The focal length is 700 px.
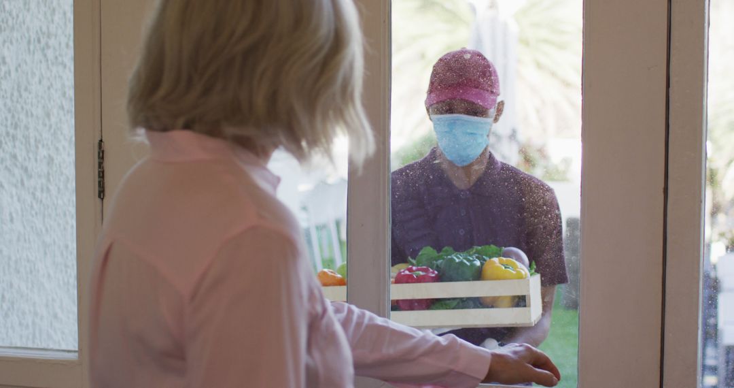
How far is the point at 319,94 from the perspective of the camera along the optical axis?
71cm

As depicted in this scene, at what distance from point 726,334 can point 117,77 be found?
1.29 metres

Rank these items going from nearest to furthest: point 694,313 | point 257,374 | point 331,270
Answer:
point 257,374 < point 694,313 < point 331,270

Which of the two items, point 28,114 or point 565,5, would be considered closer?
point 565,5

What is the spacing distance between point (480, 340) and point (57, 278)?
0.97 m

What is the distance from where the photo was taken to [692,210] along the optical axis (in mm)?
1189

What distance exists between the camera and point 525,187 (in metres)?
1.30

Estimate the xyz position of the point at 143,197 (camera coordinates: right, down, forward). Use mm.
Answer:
(-216, 4, 678)

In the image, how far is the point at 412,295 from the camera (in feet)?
4.44

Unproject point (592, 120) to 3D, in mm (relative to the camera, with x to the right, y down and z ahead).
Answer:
(396, -129, 1231)

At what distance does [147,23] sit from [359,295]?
770 millimetres

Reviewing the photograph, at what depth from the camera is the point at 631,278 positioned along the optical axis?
122 centimetres

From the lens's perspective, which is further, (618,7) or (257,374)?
(618,7)

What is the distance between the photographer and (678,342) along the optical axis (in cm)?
120

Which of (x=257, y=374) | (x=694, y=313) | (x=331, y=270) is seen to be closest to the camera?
(x=257, y=374)

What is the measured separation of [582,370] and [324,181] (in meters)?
0.60

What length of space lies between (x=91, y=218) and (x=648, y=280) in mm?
1133

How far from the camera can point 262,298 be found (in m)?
0.60

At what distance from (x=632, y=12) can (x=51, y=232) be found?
51.4 inches

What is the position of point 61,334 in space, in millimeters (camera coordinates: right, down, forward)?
(-700, 322, 1609)

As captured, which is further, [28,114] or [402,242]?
[28,114]

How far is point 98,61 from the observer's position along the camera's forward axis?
152 cm

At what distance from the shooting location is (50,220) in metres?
1.60
